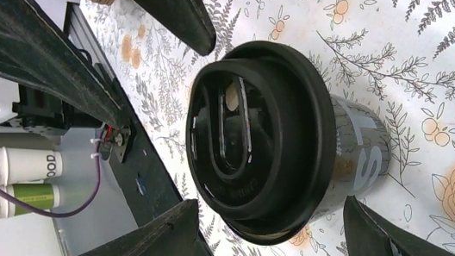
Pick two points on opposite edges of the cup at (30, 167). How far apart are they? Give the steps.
True span ≈ 7.3 cm
Opposite edges: (30, 149), (30, 180)
Span in pixels = 180 − 149 = 31 px
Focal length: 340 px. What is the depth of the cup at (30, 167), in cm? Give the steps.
Distance = focal length × true span / span in pixels = 340 × 7.3 / 31 = 80.1 cm
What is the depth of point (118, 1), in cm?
52.3
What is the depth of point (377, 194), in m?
0.23
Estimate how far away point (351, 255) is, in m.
0.14
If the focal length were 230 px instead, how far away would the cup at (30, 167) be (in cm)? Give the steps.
Distance = focal length × true span / span in pixels = 230 × 7.3 / 31 = 54.2 cm
